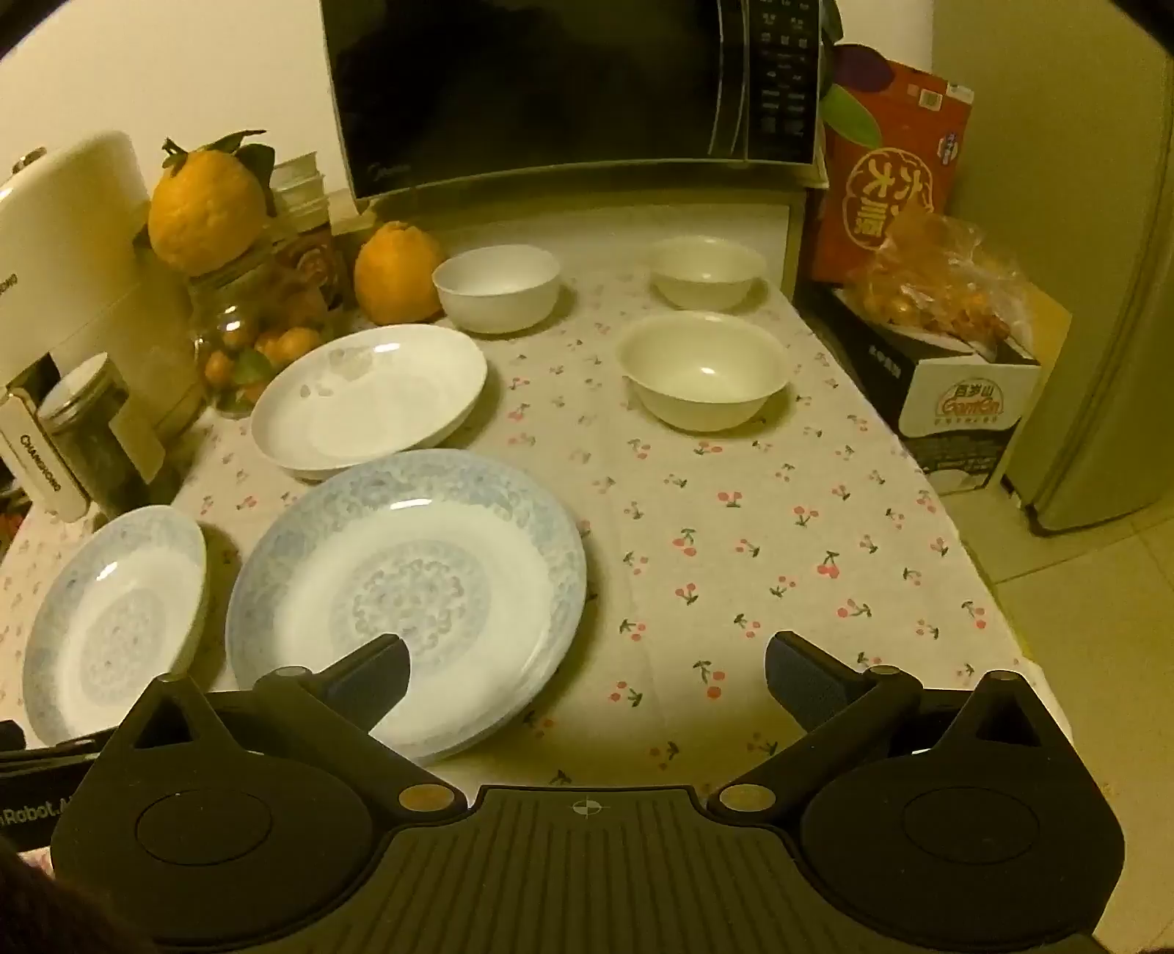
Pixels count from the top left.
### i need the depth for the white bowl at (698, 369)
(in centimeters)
37.9 centimeters

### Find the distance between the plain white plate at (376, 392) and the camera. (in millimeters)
388 millimeters

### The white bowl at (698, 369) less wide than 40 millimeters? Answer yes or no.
no

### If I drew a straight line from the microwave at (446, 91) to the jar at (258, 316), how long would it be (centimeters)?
25.0 centimeters

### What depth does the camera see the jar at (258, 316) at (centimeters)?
37.6 centimeters

